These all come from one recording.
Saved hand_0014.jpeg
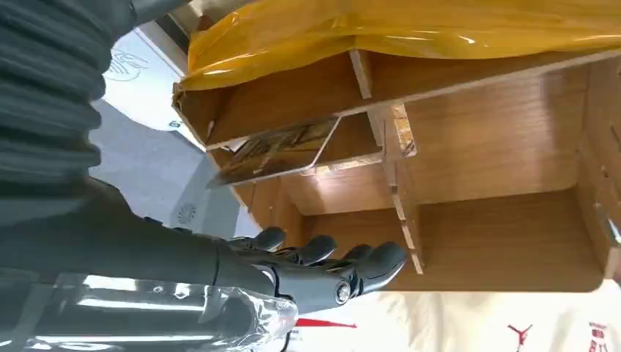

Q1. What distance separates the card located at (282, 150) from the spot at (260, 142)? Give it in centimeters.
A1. 3.0 centimeters.

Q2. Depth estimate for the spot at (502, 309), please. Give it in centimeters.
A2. 59.0 centimeters.

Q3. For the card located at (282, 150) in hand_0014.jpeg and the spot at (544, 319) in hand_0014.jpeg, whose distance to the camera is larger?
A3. The spot at (544, 319) in hand_0014.jpeg.

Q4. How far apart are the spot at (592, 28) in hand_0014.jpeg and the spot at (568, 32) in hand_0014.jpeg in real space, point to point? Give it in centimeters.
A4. 0.7 centimeters.

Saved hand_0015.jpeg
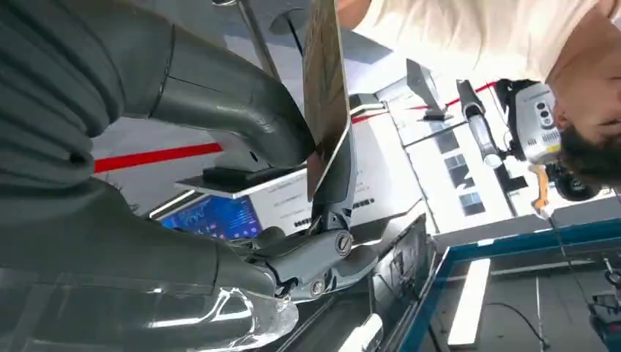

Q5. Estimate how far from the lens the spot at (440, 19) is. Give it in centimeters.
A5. 57.0 centimeters.

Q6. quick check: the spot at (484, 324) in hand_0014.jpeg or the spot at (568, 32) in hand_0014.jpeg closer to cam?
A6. The spot at (568, 32) in hand_0014.jpeg.

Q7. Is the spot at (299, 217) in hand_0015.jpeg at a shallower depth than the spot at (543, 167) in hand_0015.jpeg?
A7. Nope.

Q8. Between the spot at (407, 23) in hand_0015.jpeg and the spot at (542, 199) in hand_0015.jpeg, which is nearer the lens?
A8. The spot at (407, 23) in hand_0015.jpeg.

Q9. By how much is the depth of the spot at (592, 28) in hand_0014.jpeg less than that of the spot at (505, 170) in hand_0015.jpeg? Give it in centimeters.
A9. 539.5 centimeters.

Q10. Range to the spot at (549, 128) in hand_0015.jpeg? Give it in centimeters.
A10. 147.4 centimeters.

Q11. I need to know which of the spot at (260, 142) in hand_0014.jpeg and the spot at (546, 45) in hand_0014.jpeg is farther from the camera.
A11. The spot at (260, 142) in hand_0014.jpeg.

